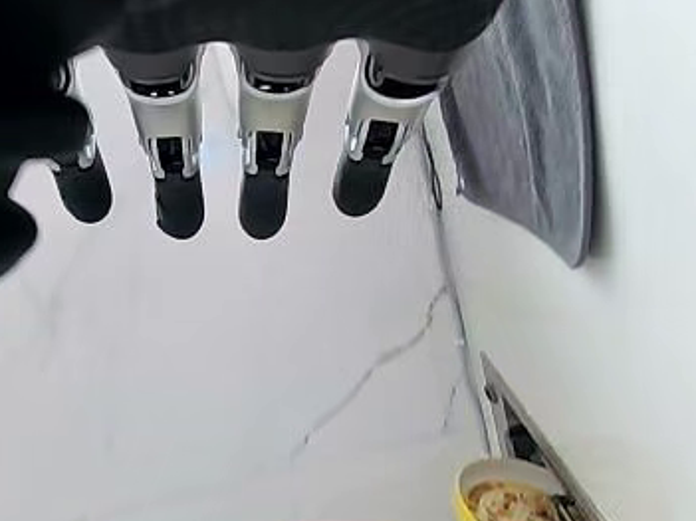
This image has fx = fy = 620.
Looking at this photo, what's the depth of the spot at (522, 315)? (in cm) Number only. 61
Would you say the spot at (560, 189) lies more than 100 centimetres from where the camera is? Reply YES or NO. NO
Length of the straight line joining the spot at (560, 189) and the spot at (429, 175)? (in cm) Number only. 41
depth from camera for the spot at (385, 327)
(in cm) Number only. 91
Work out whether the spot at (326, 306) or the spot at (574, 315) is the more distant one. spot at (326, 306)
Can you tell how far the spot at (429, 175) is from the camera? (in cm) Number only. 84
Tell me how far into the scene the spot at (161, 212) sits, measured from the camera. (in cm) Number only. 18
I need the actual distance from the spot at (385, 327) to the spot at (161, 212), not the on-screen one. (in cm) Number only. 75
